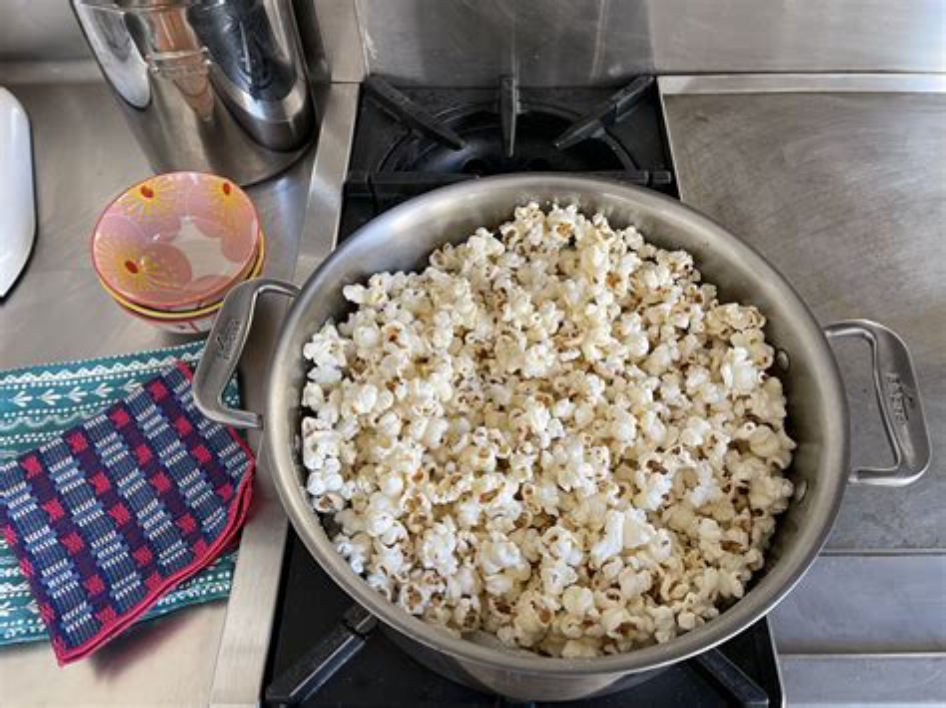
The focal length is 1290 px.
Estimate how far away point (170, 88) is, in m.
0.920
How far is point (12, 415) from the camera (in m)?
0.895
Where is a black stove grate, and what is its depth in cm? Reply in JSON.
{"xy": [499, 140], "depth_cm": 103.2}
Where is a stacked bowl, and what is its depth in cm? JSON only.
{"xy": [178, 248], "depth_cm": 96.1}
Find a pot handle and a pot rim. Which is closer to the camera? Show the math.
Pot handle: pixel (891, 403), depth ≈ 79.0 cm
Pot rim: pixel (527, 661), depth ≈ 69.9 cm
Comparison: 69.9 < 79.0
Answer: pot rim
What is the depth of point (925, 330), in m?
0.944
